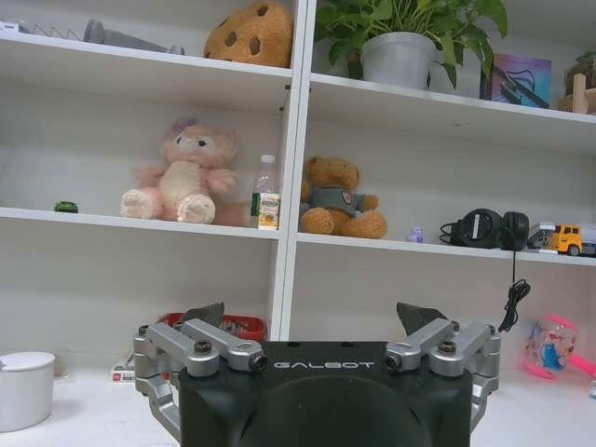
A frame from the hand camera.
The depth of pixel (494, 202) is 42.9 inches.
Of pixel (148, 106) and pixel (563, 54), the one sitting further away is pixel (563, 54).
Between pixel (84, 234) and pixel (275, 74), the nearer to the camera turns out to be pixel (275, 74).
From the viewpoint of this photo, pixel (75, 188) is 36.8 inches away.
